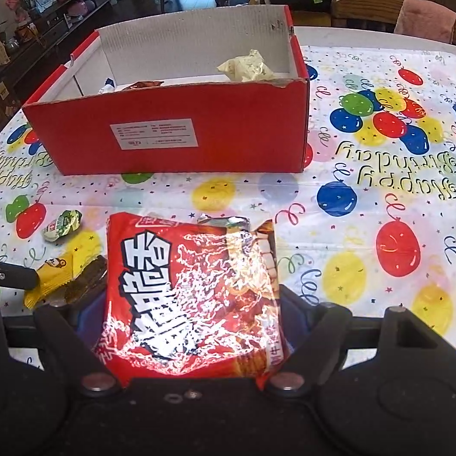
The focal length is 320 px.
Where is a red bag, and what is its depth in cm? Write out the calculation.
Position in the image: (188, 296)
Edge pixels: (106, 295), (279, 311)
Size in the image = √((279 - 106)² + (311 - 295)²) = 174 px
True size ≈ 7.1 cm
Distance from the camera = focal length · true size / size in the image = 320 · 7.1 / 174 = 13.1 cm
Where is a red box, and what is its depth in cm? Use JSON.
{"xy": [183, 137], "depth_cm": 29.2}
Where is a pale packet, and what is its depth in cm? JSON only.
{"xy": [245, 67], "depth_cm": 37.0}
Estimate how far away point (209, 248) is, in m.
0.14
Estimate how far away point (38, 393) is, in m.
0.05
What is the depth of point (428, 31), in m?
0.55
